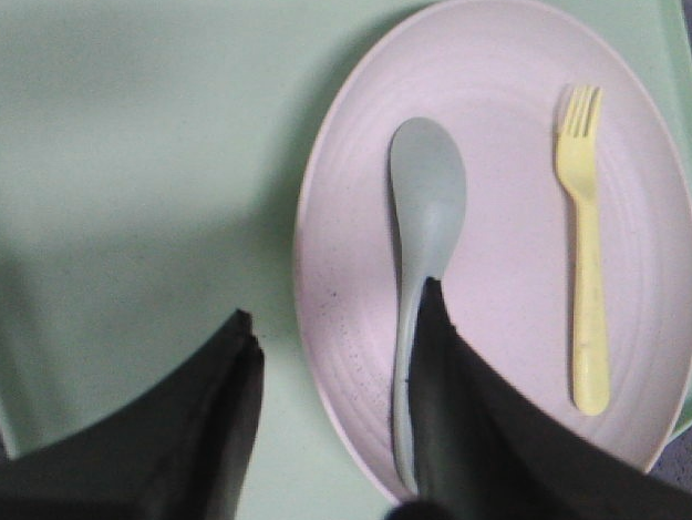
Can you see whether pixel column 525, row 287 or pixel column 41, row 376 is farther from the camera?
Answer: pixel column 525, row 287
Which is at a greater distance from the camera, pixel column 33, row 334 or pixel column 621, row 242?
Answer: pixel column 621, row 242
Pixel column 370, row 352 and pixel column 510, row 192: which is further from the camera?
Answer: pixel column 510, row 192
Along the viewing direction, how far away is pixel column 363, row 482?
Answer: 220 mm
